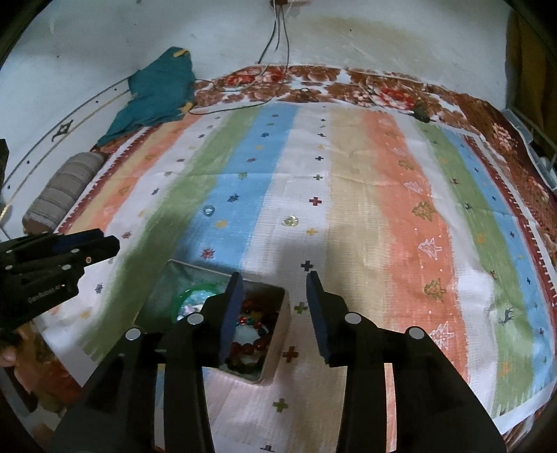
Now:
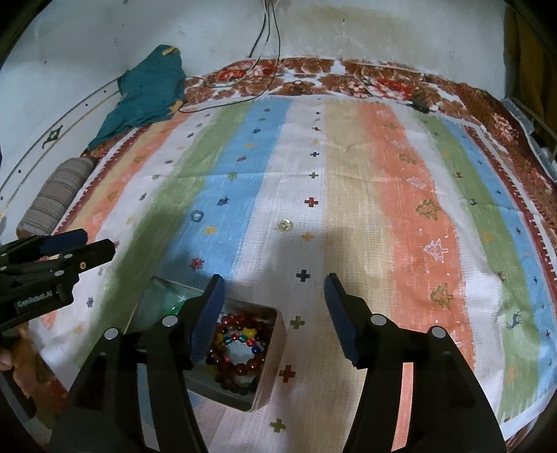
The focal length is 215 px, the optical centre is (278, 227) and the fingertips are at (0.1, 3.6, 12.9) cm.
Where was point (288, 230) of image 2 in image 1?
[293, 225]
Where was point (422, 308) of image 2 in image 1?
[416, 299]
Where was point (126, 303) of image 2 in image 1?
[138, 290]
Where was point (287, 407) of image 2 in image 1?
[290, 386]
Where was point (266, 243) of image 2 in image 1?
[273, 236]
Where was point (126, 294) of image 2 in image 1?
[138, 281]
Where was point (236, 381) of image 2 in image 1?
[243, 361]
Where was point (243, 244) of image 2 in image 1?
[252, 236]
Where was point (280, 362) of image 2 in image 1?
[284, 344]
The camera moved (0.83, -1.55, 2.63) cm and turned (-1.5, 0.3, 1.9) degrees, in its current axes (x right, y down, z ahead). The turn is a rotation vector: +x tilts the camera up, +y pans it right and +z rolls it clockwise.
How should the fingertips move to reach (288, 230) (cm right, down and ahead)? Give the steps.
In image 1: (293, 225)
Lens distortion: small
With the camera's turn undone = (293, 225) rotated by (1.5, -0.3, -1.9) degrees = (292, 219)
Shift in y = 219 - 230 = -11 px
Pixels from centre = 219 - 227 = -8 px
Depth = (focal length * move down - pixels from centre * move ahead) / shift = (215 * (-1.55) - (-8) * 2.63) / (-11) = (-333.25 - (-21.04)) / (-11) = -312.21 / (-11) = 28.4 cm
Right of the camera = (x - centre x) * depth / focal length = (288 - 278) * 28.4 / 215 = 1.3 cm
Down from the camera = (y - centre y) * depth / focal length = (230 - 227) * 28.4 / 215 = 0.4 cm
Offset = (right, down, depth) - fingertips = (1.3, 0.4, 28.4) - (0.1, 3.6, 12.9) = (1.2, -3.2, 15.5) cm
Between the fingers? no
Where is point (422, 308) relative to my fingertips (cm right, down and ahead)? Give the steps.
In image 1: (416, 299)
Lens distortion: too large to triangulate
Depth ~ 19.8 cm
Right of the camera ~ 17.0 cm
Down from the camera ~ 9.6 cm
Offset = (right, down, depth) - fingertips = (17.0, 9.6, 19.8) - (0.1, 3.6, 12.9) = (16.9, 6.0, 6.9) cm
Between the fingers? no
